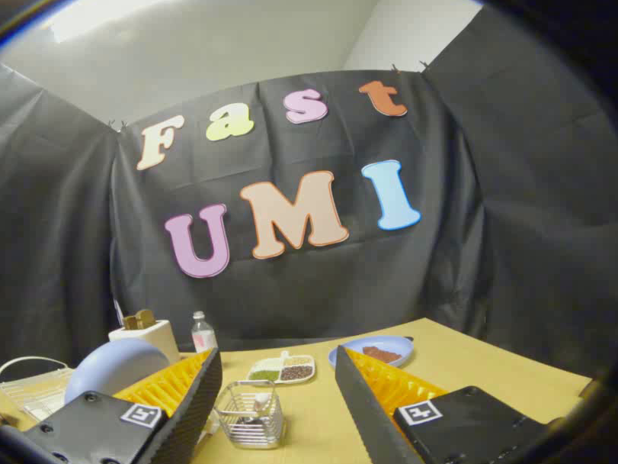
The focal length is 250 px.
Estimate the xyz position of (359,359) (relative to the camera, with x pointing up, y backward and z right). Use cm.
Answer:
(-8.0, -11.9, 3.0)

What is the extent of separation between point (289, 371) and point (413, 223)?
0.73 meters

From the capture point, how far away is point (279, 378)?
1.477ft

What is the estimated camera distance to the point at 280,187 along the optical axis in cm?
100.2

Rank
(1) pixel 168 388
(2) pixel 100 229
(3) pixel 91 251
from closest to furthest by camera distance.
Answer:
(1) pixel 168 388, (3) pixel 91 251, (2) pixel 100 229

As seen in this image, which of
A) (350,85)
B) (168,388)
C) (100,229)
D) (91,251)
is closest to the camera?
(168,388)

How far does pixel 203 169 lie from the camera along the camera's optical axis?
3.401 ft

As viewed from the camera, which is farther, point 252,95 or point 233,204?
point 252,95

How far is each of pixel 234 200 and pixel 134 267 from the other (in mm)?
589

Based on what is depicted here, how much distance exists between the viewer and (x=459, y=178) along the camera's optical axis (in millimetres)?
888

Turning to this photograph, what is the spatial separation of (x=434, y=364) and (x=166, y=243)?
1.10m

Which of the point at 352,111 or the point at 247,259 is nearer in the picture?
the point at 247,259

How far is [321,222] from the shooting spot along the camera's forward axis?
96.2cm

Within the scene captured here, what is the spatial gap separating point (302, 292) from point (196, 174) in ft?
2.49

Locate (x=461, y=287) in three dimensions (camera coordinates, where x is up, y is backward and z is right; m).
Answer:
(-0.218, -0.783, 0.573)

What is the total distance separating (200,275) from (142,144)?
3.021 feet

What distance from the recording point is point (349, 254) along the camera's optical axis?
0.92 meters

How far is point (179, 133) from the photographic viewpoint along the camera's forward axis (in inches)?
42.59

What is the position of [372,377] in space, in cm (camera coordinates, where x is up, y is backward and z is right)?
(-8.0, -9.9, 3.3)

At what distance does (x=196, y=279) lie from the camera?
94.7 cm

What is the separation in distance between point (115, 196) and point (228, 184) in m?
0.63

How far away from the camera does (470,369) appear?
328 millimetres

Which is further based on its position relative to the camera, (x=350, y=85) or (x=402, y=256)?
(x=350, y=85)
